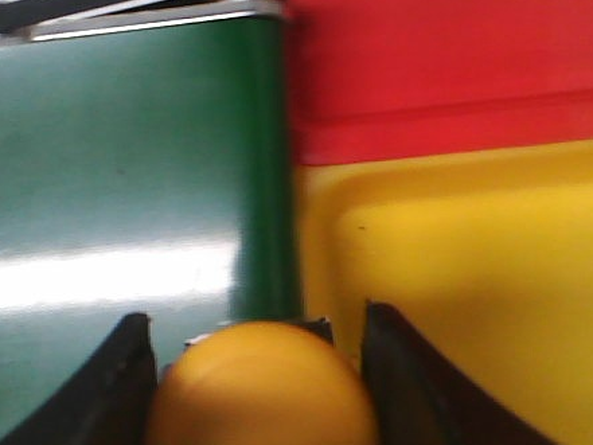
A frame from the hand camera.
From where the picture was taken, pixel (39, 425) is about 8 cm away.
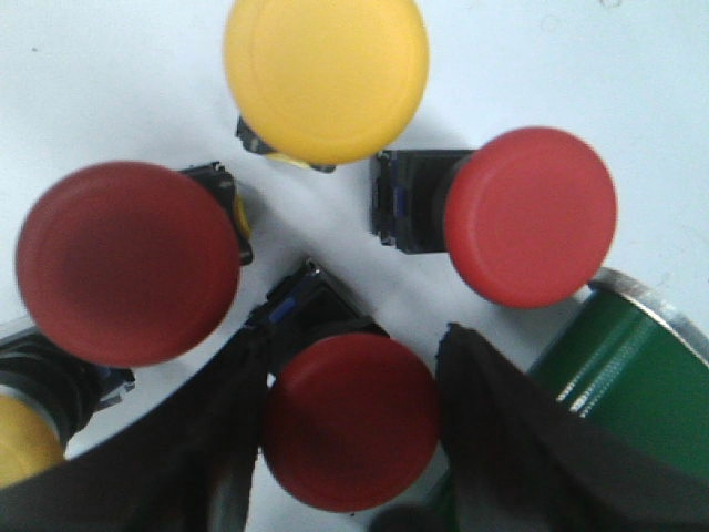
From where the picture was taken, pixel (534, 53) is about 19 cm away.
